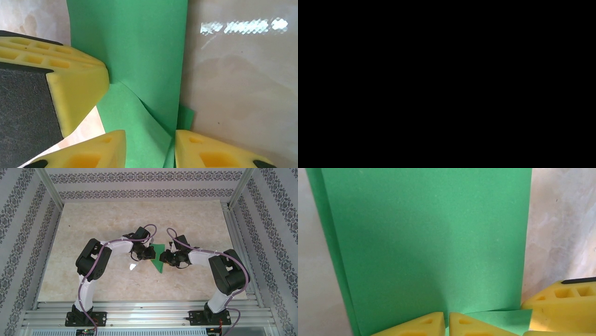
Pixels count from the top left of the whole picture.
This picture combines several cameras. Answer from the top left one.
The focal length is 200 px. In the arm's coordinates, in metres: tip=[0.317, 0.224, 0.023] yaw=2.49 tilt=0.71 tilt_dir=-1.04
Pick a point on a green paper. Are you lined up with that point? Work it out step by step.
Green paper: pixel (130, 16)
Spot straight below the gripper: (164, 129)
Offset right in the image ≈ -0.022 m
Offset up in the image ≈ 0.056 m
Image right, in the arm's axes = (cos(yaw), sin(yaw)) = (cos(2.49), sin(2.49)) = (-0.795, 0.606)
Image up, in the arm's axes = (-sin(yaw), cos(yaw)) = (-0.606, -0.795)
Move = offset right × image right + offset up × image up = -0.022 × (-0.795, 0.606) + 0.056 × (-0.606, -0.795) = (-0.016, -0.058) m
New position = tip + move = (0.317, 0.224) + (-0.016, -0.058) = (0.301, 0.166) m
Length of the move = √((-0.016)² + (-0.058)²) = 0.060 m
Lined up (within 0.02 m)? 0.060 ≥ 0.02, so no
